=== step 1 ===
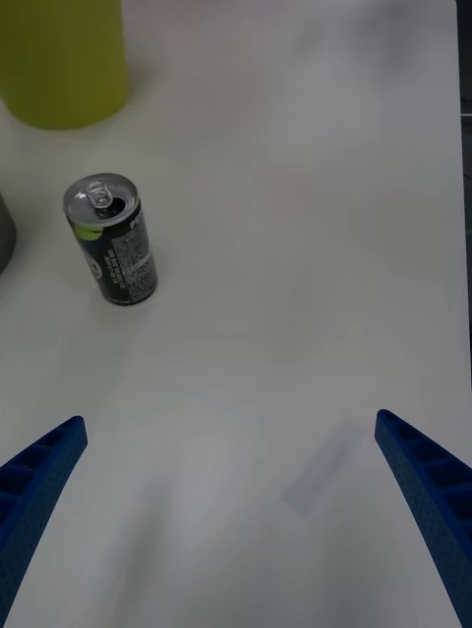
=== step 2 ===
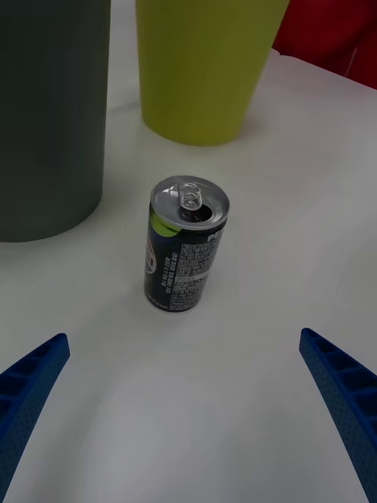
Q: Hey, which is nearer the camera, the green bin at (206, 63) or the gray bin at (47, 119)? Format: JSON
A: {"value": "gray bin"}
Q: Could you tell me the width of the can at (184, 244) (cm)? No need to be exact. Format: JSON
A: {"value_cm": 5}
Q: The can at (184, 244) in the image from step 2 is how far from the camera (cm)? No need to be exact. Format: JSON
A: {"value_cm": 19}
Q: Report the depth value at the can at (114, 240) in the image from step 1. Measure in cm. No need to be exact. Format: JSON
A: {"value_cm": 27}
